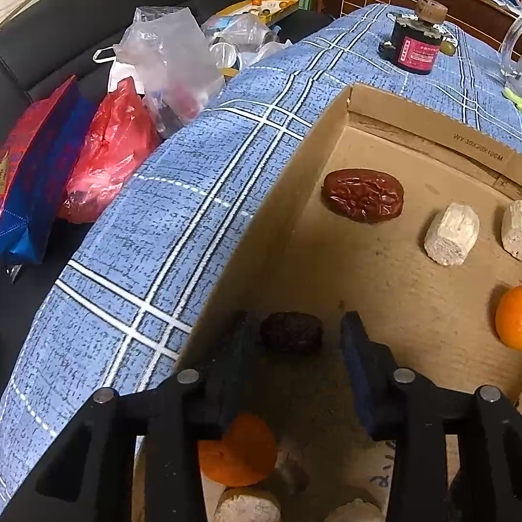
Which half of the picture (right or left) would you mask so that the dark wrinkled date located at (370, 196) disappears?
Right

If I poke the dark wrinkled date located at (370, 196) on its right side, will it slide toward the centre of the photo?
Yes

